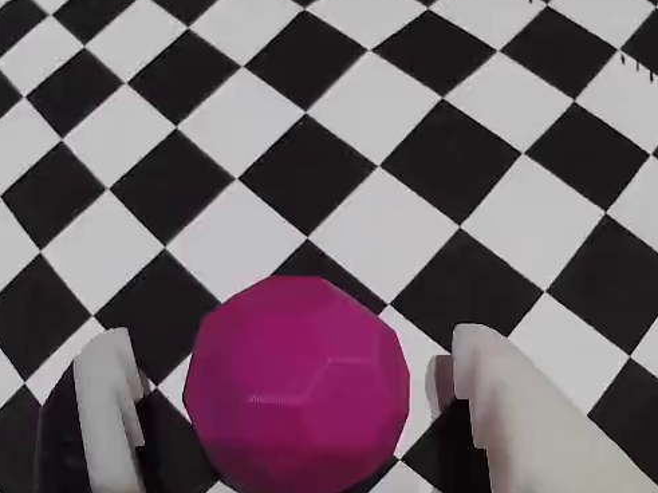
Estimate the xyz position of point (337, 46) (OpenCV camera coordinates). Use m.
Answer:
(0.001, -0.044, 0.158)

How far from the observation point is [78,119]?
15.7 centimetres

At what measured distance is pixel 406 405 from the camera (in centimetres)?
10.3

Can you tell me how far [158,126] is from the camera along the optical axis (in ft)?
0.504

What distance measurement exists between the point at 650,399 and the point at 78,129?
0.132 metres

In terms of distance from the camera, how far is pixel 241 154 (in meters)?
0.148

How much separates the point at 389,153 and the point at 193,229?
0.136ft

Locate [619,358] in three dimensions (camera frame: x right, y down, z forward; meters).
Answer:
(0.051, 0.020, 0.121)

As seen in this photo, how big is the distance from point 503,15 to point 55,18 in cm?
11.5

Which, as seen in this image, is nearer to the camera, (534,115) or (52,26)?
(534,115)

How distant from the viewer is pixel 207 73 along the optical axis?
0.159 m

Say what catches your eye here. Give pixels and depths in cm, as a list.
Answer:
- pink ball (298, 394): 9.3 cm

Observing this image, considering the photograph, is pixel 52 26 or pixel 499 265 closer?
pixel 499 265

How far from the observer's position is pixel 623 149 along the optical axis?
140mm

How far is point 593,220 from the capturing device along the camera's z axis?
0.134 meters

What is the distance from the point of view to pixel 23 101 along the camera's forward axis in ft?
0.532

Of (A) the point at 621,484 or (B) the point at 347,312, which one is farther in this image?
(B) the point at 347,312

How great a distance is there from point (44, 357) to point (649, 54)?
146 mm
